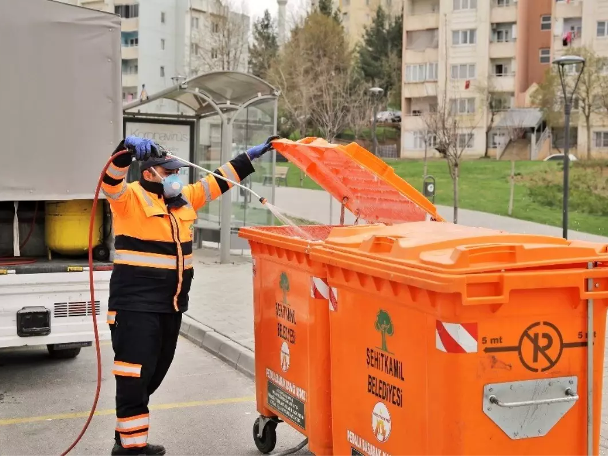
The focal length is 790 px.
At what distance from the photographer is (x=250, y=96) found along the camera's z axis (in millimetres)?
14226

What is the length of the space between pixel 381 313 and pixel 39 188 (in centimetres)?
407

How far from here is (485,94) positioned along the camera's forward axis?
5005 centimetres

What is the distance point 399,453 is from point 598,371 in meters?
0.91

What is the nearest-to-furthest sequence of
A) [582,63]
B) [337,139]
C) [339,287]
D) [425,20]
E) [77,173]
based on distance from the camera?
[339,287] < [77,173] < [582,63] < [337,139] < [425,20]

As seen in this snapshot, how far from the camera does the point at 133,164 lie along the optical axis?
14712 millimetres

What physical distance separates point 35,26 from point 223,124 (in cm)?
726

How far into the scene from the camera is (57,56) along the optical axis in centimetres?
667

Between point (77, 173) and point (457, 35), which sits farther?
point (457, 35)

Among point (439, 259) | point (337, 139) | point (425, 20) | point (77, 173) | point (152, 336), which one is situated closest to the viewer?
point (439, 259)

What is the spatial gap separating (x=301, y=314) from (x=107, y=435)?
1924 mm

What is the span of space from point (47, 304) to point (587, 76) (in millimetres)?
37068

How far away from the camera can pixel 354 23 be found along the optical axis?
253 feet

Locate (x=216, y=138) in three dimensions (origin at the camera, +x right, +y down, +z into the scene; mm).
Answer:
(-1718, -1764, 15652)

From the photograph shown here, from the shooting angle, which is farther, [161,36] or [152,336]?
[161,36]

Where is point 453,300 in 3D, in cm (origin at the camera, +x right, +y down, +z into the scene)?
(57, 28, 304)

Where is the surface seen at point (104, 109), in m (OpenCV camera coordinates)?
(-1.70, -1.01, 6.80)

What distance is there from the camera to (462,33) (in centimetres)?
5385

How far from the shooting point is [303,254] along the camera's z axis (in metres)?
4.36

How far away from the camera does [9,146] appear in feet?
21.4

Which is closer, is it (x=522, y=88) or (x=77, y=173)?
(x=77, y=173)

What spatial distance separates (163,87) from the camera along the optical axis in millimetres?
63265

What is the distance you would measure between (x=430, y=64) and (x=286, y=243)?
53169 millimetres
